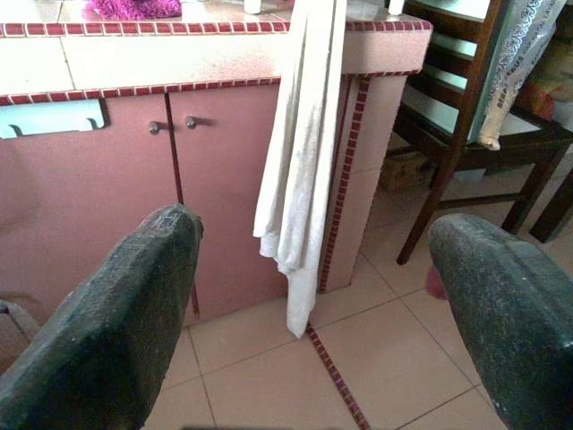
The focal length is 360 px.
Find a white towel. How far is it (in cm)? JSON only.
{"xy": [300, 161], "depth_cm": 61.7}
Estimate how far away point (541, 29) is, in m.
0.834
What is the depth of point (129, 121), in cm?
56.4
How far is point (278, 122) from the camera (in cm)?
58.3
